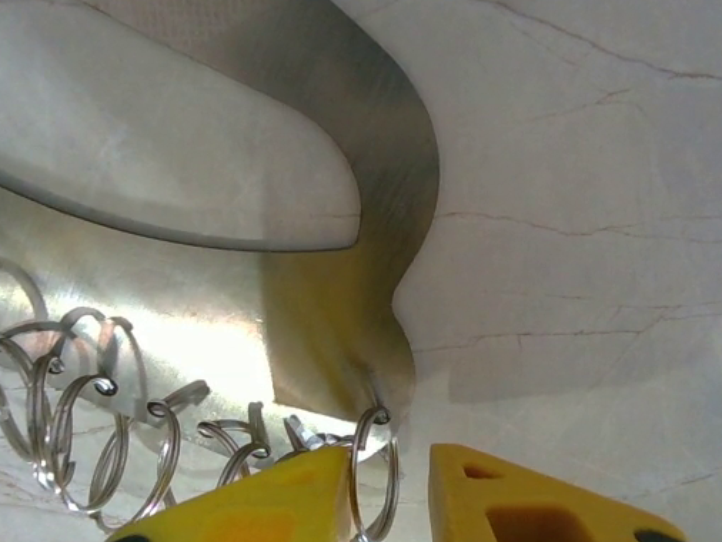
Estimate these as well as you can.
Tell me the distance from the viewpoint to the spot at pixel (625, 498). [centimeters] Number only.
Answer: 11.4
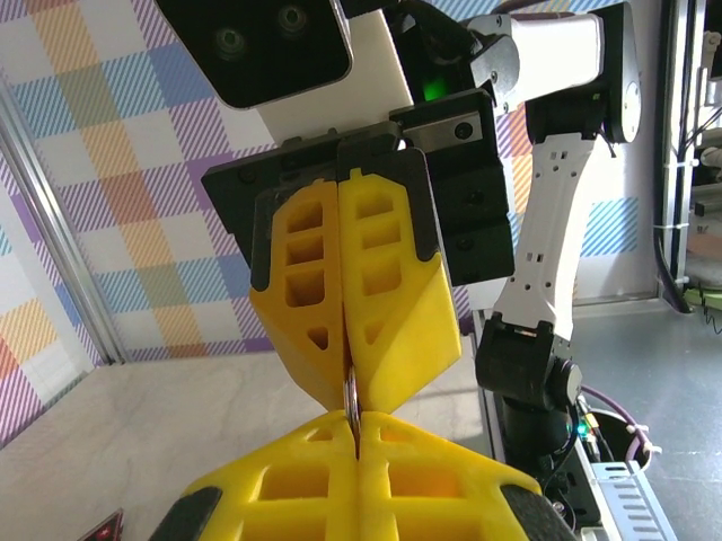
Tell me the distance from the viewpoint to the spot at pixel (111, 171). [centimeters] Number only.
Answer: 78.3
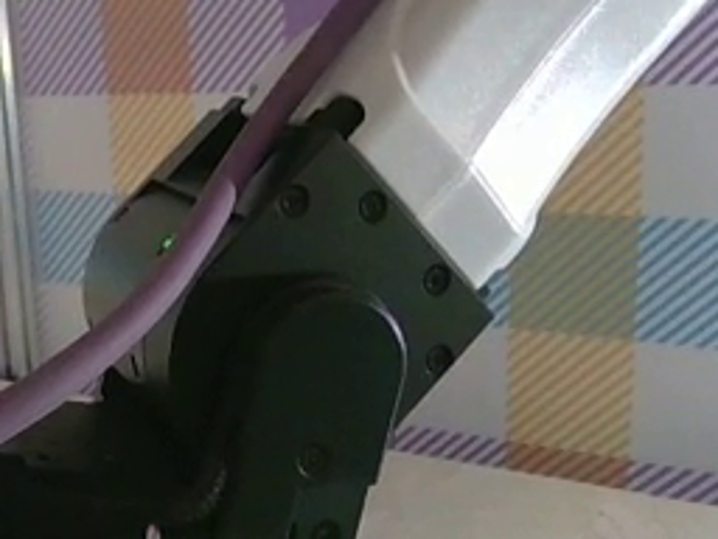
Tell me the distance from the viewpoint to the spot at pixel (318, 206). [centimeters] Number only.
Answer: 21.7
